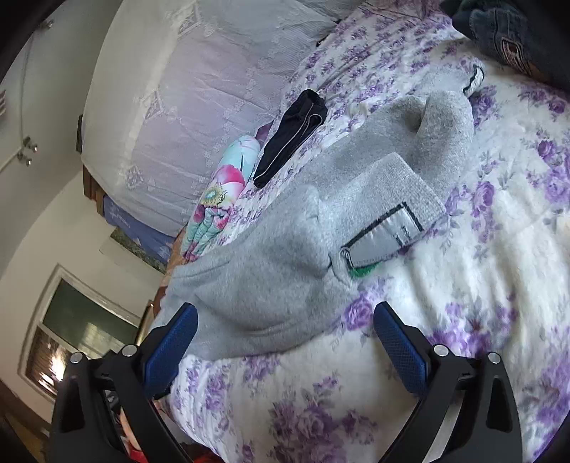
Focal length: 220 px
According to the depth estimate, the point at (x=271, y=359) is 16.6 cm from the camera.
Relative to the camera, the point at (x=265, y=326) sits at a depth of 15.5 cm.
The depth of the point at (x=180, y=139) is 87.4 cm.
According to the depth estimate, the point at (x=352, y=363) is 10.9 cm from the camera.
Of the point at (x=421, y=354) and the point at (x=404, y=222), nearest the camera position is the point at (x=421, y=354).
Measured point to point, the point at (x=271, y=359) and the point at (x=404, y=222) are 14.6 cm apart.
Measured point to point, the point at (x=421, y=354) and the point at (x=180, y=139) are 111.7 cm apart.
